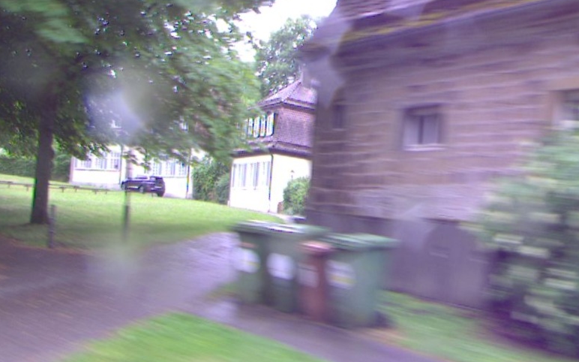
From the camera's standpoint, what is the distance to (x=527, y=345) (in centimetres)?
786

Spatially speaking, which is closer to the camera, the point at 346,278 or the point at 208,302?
the point at 346,278

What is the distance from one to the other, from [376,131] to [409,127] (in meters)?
0.70

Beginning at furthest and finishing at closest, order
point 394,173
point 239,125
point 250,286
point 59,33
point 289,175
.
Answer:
point 289,175 > point 239,125 > point 394,173 > point 59,33 > point 250,286

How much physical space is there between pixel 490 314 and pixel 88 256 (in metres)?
9.01

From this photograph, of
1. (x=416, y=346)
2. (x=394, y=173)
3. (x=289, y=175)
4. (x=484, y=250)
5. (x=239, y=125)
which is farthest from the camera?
(x=289, y=175)

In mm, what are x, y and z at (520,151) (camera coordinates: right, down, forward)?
(3260, -442, 10225)

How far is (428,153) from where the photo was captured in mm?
11913

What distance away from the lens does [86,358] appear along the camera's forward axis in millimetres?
7284

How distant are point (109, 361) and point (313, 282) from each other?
2662mm

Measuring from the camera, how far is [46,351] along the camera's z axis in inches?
299

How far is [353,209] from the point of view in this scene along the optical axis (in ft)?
44.0

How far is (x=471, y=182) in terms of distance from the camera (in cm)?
1100

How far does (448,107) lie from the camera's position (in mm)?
11642

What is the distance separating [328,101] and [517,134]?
191 inches

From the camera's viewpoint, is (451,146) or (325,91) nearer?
(451,146)

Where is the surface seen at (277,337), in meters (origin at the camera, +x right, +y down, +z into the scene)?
(-0.13, 1.62, 8.08)

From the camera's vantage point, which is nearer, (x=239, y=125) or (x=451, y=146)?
(x=451, y=146)

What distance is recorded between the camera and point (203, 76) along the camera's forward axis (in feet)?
65.7

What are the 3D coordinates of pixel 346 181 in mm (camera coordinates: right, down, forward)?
(1055, 1, 13660)

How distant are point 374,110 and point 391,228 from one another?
270 cm

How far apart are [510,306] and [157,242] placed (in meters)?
9.82

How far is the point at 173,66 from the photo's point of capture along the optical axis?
2163 cm
